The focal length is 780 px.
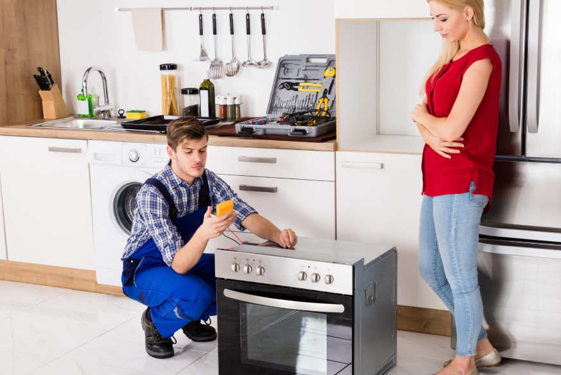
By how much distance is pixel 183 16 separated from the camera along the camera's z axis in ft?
13.5

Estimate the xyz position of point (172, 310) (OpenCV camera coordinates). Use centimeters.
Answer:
(-42, 48, 305)

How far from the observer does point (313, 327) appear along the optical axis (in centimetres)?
266

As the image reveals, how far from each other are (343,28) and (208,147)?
0.80 metres

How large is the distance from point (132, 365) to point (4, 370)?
1.65 ft

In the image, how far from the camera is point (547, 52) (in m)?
2.70

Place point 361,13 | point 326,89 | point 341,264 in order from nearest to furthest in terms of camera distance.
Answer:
1. point 341,264
2. point 361,13
3. point 326,89

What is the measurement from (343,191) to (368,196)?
109mm

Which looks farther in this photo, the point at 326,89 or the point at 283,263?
the point at 326,89

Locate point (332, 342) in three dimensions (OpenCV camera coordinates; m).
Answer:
(0.17, 0.52, 2.62)

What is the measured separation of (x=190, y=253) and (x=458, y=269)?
0.97 meters

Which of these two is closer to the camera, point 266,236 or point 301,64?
point 266,236

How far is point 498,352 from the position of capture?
299cm

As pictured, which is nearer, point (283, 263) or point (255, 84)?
point (283, 263)

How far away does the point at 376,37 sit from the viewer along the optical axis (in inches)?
142

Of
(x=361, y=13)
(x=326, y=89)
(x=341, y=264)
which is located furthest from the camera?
(x=326, y=89)

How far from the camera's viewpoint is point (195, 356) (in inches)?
125

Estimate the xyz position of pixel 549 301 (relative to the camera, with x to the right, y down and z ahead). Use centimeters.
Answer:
(100, 42, 287)

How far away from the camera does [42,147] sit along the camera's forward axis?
154 inches

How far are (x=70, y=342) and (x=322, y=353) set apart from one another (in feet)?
4.18

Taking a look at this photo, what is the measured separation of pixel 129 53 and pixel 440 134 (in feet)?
7.33

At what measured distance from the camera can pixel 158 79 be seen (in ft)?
14.0

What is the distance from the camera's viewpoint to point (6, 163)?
13.2 ft
